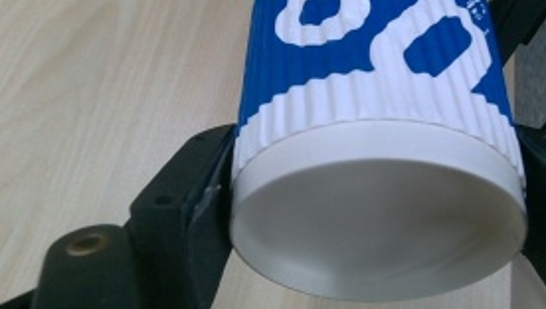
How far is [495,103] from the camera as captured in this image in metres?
0.071

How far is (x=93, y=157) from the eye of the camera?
0.722ft

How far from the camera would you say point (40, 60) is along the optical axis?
23.8cm

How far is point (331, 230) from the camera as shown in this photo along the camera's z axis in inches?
3.09

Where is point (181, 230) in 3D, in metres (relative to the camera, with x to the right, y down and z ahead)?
(-0.014, 0.012, 0.070)

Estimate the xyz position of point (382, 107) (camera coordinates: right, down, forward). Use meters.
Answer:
(0.017, -0.007, 0.066)

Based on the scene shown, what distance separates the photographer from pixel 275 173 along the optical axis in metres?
0.069

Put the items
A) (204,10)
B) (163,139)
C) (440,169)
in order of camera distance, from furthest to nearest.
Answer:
(204,10)
(163,139)
(440,169)

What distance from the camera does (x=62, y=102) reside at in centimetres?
23.0

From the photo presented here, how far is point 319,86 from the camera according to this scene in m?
0.071

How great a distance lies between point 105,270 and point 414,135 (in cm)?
4.9

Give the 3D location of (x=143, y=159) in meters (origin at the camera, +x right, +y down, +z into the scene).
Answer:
(-0.062, 0.002, 0.220)

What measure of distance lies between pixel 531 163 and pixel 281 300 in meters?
0.143

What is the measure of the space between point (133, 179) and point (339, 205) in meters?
0.164

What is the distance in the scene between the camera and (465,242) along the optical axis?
0.078m

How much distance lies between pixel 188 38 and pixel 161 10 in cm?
2.5

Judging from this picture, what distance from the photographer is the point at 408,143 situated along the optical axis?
0.206 ft

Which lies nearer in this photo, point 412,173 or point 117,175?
point 412,173

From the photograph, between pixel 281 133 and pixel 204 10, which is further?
pixel 204 10

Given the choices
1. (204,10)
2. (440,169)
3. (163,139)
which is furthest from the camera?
(204,10)

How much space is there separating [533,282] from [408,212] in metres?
0.266

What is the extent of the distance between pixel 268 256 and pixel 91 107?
17.4 cm

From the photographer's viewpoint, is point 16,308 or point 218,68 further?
point 218,68
